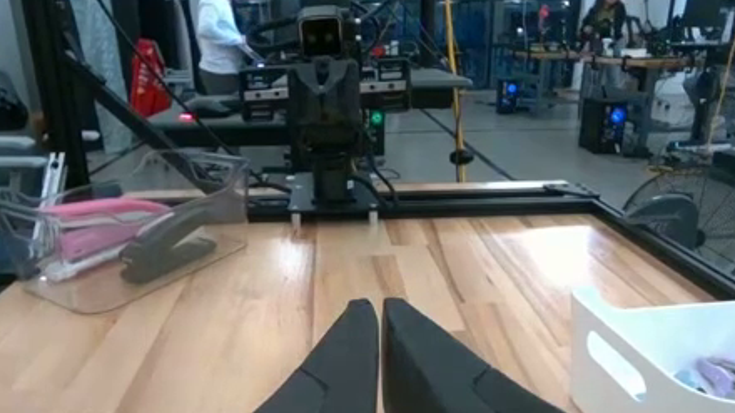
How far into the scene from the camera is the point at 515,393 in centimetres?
6.8

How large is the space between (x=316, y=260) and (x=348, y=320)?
1.776 feet

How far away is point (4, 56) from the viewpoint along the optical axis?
496.0 cm

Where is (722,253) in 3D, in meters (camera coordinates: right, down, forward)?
(1.445, 0.195, 2.300)

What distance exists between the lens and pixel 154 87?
4.615 meters

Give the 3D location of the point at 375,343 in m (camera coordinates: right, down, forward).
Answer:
(0.001, 0.021, 0.081)

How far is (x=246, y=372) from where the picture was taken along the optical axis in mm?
413

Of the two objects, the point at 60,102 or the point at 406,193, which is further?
the point at 406,193

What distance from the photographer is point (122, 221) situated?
2.029 feet

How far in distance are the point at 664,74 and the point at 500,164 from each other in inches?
65.85

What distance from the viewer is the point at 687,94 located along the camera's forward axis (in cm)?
483.5

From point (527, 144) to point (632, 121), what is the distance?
92.4 cm

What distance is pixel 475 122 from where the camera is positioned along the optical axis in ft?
21.206

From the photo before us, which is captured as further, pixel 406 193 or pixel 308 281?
pixel 406 193

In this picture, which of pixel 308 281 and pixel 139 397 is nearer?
pixel 139 397

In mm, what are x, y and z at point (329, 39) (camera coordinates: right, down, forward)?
(-41, -177, 583)

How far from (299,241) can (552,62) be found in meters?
5.669

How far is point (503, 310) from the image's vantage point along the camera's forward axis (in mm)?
515

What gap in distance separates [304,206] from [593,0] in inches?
211.15

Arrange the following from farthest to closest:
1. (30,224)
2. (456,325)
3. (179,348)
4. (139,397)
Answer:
(30,224), (456,325), (179,348), (139,397)

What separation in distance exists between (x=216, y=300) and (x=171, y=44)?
574.4 cm

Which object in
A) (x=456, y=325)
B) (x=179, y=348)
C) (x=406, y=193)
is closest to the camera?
(x=179, y=348)

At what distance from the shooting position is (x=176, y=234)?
1.988 ft
